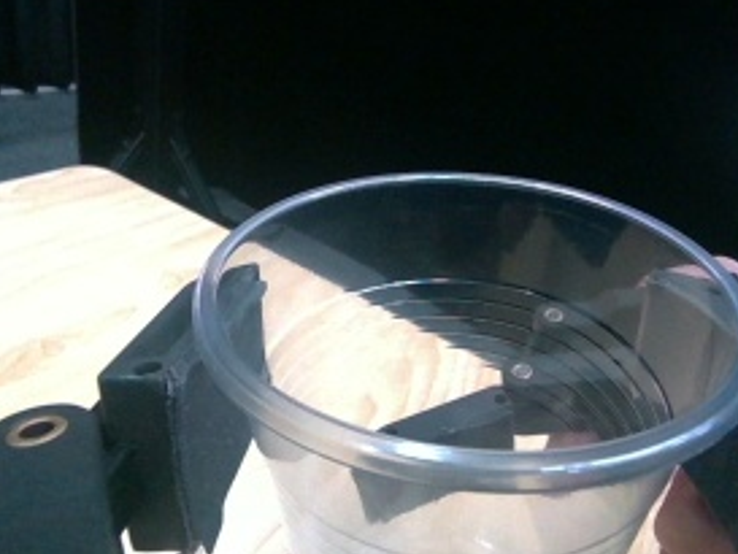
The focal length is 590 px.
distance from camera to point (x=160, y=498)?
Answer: Approximately 7.9 centimetres
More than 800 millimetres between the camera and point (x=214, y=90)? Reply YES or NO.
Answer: YES
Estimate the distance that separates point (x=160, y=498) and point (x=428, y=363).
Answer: Approximately 8.1 centimetres
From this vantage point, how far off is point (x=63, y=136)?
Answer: Approximately 203.7 centimetres
